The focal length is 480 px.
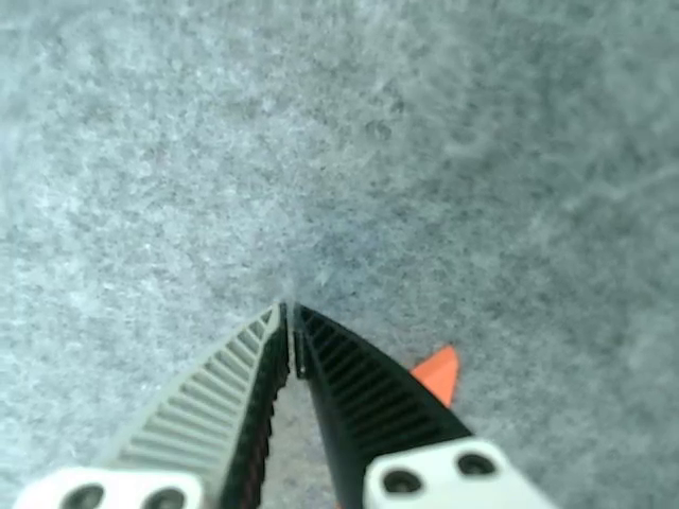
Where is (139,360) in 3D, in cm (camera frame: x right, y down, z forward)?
(-5.3, 2.8, 12.9)

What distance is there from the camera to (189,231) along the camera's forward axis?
0.117 m

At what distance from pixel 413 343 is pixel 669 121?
0.080m

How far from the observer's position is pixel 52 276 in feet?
0.394

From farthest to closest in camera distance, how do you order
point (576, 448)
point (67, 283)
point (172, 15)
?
point (576, 448)
point (67, 283)
point (172, 15)

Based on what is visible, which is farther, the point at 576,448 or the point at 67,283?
the point at 576,448

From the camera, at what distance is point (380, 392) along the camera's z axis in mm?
92

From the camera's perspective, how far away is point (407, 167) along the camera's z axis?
0.112 meters

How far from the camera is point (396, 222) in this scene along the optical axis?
11.7cm

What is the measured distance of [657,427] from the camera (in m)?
0.141

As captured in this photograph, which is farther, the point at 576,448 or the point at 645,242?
the point at 576,448

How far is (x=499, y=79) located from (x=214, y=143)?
6.5 centimetres

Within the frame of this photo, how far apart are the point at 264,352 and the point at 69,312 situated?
5.7cm

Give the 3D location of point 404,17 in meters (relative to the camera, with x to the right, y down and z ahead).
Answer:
(0.014, -0.050, 0.100)

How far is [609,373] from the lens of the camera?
0.440 feet

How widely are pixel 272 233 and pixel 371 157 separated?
0.031 m

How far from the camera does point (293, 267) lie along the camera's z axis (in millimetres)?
121

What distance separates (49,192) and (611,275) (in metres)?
0.140

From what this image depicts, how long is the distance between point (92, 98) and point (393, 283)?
0.269ft

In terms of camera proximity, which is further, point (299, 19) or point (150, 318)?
point (150, 318)

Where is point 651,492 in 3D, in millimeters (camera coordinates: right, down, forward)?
(100, 75, 150)

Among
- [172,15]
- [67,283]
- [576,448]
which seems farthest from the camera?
[576,448]

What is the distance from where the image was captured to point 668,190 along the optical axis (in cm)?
11.5
